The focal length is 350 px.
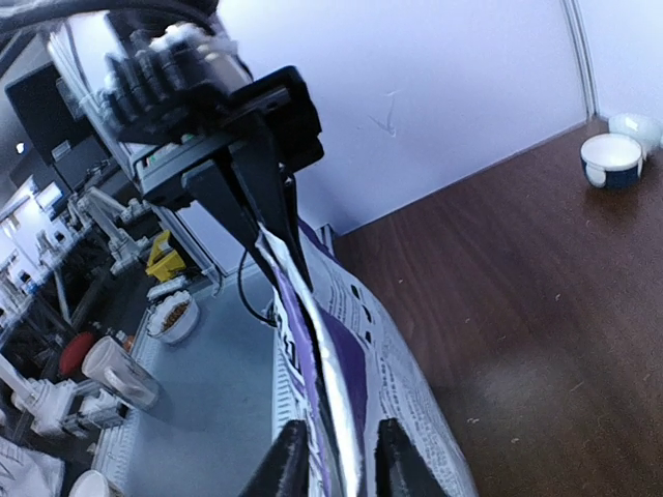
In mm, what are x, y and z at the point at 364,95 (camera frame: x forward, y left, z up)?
(631, -52, 288)

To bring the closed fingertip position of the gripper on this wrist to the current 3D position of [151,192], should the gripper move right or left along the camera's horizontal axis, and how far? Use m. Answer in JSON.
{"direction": "left", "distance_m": 0.091}

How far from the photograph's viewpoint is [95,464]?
1.624 ft

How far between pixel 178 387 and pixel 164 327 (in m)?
0.173

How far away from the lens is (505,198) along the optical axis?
0.582 metres

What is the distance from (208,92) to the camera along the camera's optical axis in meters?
0.100

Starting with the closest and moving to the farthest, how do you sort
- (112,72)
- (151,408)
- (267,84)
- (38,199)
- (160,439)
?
(112,72), (267,84), (160,439), (151,408), (38,199)

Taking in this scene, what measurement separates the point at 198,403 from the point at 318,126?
1.723ft

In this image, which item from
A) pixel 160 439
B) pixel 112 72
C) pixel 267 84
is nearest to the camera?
pixel 112 72

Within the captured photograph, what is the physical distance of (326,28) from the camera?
55.6cm

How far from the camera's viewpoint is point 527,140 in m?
0.697

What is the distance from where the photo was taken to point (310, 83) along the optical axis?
61.1 cm

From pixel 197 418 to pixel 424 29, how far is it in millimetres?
804

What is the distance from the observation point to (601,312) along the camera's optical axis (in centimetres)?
33.9

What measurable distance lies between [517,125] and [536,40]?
7.93 inches

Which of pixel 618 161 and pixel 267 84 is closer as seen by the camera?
pixel 267 84

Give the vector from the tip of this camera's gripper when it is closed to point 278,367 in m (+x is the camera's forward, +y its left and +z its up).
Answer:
(0.431, 0.094, -0.134)

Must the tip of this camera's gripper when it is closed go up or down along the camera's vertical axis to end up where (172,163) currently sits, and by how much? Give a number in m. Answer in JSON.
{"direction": "up", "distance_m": 0.094}

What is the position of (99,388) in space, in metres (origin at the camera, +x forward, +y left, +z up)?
(0.673, 0.577, -0.347)

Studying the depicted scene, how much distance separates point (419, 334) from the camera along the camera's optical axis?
45.6 centimetres

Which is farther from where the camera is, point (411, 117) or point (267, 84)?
point (411, 117)

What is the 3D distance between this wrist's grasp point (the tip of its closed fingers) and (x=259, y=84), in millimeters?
153

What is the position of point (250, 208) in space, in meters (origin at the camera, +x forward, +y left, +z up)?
(0.162, 0.041, 0.018)

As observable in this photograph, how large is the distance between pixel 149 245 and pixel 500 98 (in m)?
1.270

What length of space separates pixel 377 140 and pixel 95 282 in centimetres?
391.7

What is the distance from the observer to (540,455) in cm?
26.3

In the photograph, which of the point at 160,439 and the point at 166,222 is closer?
the point at 160,439
